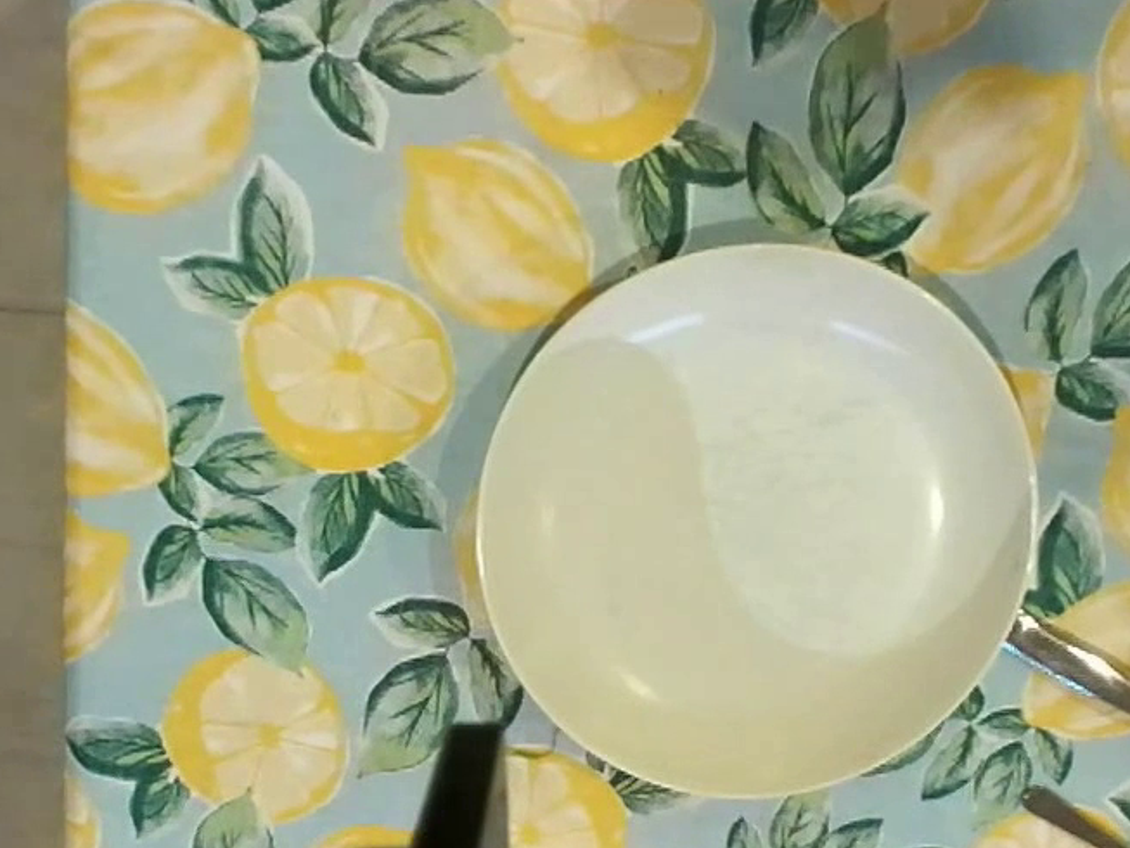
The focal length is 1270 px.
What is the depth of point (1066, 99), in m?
0.473
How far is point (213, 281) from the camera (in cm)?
47.4
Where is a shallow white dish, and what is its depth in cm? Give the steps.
Position in the image: (757, 501)
Opposite edges: (478, 520), (1033, 520)
Apparent span = 1033 − 478 = 555 px
True span ≈ 21.5 cm
Distance = focal length × true span ÷ apparent span = 1270 × 21.5 ÷ 555 = 49.2 cm
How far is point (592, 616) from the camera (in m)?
0.502
